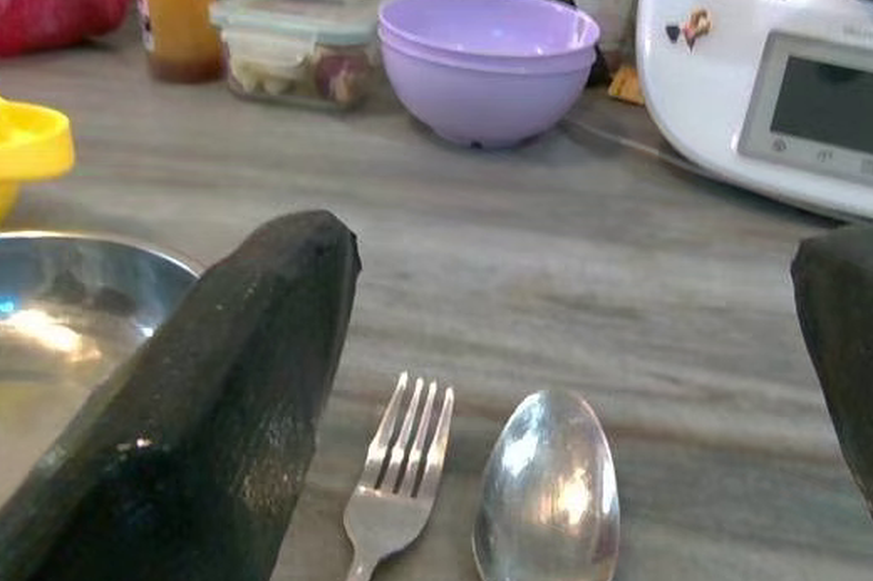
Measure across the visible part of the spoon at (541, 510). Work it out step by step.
Actual size ~ 3.9 cm
Edge pixels: (478, 510), (619, 510)
Apparent size = 619 - 478 = 141 px
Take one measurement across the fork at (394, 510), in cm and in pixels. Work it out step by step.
Actual size ~ 2.3 cm
Edge pixels: (352, 495), (424, 521)
Apparent size = sqrt((424 - 352)**2 + (521 - 495)**2) = 77 px
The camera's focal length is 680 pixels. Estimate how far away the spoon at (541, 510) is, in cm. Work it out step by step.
Depth = focal length * actual size / apparent size = 680 * 3.9 / 141 = 18.8 cm
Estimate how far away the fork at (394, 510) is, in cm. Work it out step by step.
Depth = focal length * actual size / apparent size = 680 * 2.3 / 77 = 20.3 cm
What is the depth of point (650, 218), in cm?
38.0
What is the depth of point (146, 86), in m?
0.469
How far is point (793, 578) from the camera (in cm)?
18.9
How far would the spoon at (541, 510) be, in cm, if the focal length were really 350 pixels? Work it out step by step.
Depth = focal length * actual size / apparent size = 350 * 3.9 / 141 = 9.7 cm
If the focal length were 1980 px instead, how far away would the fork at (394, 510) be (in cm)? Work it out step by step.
Depth = focal length * actual size / apparent size = 1980 * 2.3 / 77 = 59.1 cm
